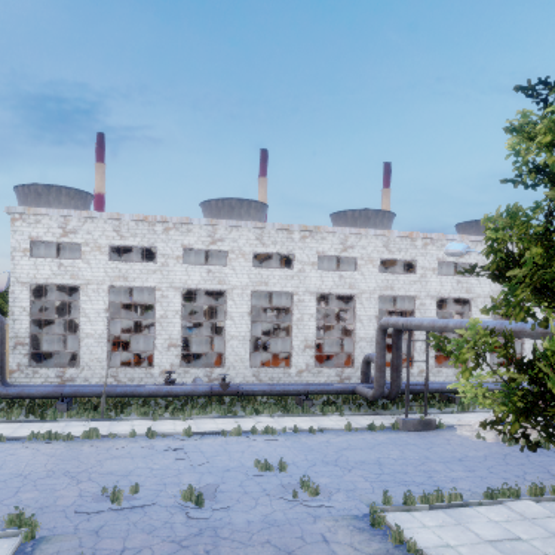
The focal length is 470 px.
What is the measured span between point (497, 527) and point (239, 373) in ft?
66.6

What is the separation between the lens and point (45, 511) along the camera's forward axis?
11.9 meters

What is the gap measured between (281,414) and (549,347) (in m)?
18.3

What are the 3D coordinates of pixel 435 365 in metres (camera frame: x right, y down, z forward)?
(12.34, 7.18, 37.32)

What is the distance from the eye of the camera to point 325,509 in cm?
1274

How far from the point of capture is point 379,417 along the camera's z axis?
987 inches

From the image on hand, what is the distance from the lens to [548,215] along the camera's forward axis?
8.41 meters

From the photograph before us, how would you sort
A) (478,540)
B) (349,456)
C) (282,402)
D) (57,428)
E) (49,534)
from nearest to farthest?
1. (49,534)
2. (478,540)
3. (349,456)
4. (57,428)
5. (282,402)

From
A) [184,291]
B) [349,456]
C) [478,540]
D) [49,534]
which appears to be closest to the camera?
[49,534]

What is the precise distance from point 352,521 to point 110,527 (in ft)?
20.4

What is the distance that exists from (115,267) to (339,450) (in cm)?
1799

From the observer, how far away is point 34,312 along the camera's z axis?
105ft

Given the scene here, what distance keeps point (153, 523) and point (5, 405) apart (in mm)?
17584

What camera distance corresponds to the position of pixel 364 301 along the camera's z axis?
109ft

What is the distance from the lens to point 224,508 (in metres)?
12.4

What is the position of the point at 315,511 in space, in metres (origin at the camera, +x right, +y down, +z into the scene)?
(1.04, 6.53, 12.61)

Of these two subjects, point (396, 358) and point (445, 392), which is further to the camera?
point (445, 392)

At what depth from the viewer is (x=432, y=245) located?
3469cm

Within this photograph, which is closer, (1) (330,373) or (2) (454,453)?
(2) (454,453)

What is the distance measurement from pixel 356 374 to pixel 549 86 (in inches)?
994

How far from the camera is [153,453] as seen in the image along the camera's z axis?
17.3 meters

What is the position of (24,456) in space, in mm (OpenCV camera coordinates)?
(-9248, 6605, 16355)

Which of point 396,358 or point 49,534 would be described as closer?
point 49,534
